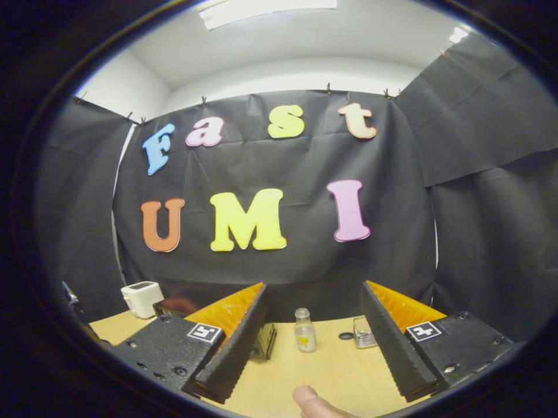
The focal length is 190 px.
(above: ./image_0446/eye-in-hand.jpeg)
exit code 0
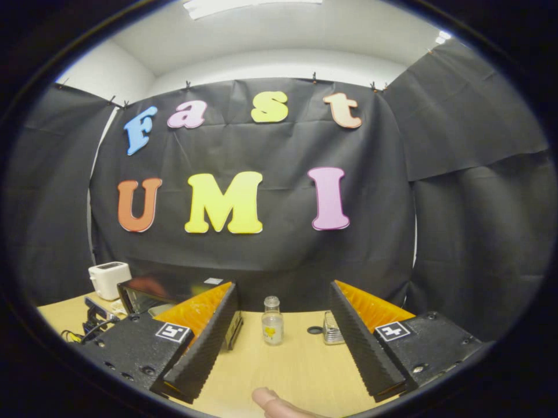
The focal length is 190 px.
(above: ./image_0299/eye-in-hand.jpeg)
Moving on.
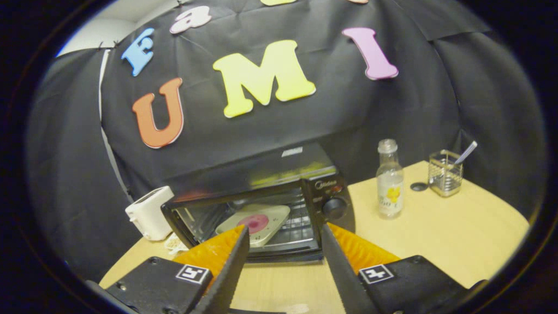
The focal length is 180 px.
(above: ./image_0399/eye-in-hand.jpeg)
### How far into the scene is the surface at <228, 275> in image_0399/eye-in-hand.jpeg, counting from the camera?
7.5 centimetres

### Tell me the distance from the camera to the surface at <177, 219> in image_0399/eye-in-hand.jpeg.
30.3 centimetres

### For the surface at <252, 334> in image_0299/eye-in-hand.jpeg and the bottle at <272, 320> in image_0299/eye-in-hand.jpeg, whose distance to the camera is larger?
The surface at <252, 334> in image_0299/eye-in-hand.jpeg

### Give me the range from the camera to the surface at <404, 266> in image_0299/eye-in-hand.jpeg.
72.4 centimetres

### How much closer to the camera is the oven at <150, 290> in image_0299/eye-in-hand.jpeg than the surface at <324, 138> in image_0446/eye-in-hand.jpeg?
45.9 centimetres

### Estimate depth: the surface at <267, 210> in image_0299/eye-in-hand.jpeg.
78.4 centimetres

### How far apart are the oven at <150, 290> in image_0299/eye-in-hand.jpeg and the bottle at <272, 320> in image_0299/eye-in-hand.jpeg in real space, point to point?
36.7 centimetres

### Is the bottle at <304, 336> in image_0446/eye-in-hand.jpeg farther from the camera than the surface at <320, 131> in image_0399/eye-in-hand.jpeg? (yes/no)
No

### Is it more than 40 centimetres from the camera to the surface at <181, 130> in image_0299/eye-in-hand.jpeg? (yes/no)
Yes

